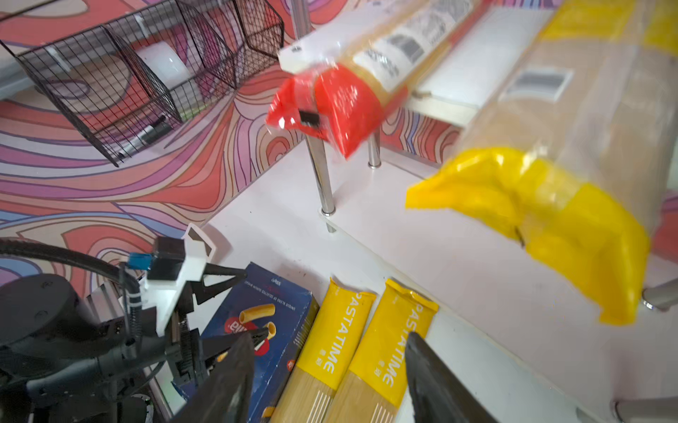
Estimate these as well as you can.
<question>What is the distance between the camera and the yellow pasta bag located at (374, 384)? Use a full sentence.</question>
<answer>The camera sees the yellow pasta bag located at (374, 384) at a depth of 34.3 cm.</answer>
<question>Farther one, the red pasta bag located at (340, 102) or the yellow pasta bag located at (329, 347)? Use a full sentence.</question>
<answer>Out of the red pasta bag located at (340, 102) and the yellow pasta bag located at (329, 347), the one further from the camera is the yellow pasta bag.</answer>
